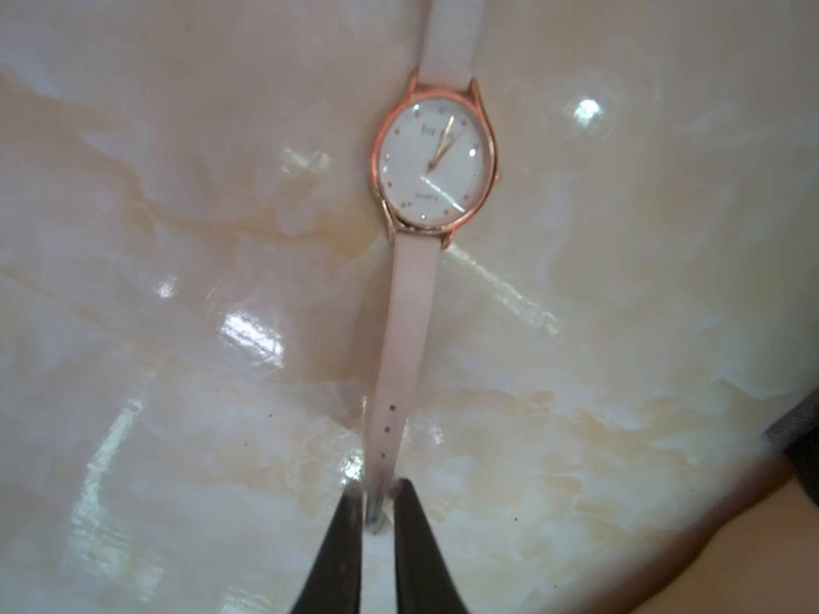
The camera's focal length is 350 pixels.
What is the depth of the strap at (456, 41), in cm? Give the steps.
Real span ≈ 1.2 cm
Edges: (424, 36), (475, 45)
Apparent span = √((475 - 424)² + (45 - 36)²) = 52 px
Distance = focal length · real span / apparent span = 350 · 1.2 / 52 = 8.1 cm
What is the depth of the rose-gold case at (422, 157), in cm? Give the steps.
Real span ≈ 3.1 cm
Edges: (371, 153), (497, 165)
Apparent span = √((497 - 371)² + (165 - 153)²) = 127 px
Distance = focal length · real span / apparent span = 350 · 3.1 / 127 = 8.5 cm
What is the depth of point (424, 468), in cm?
11.9
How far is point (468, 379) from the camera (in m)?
0.110
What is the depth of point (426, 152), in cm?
8.6
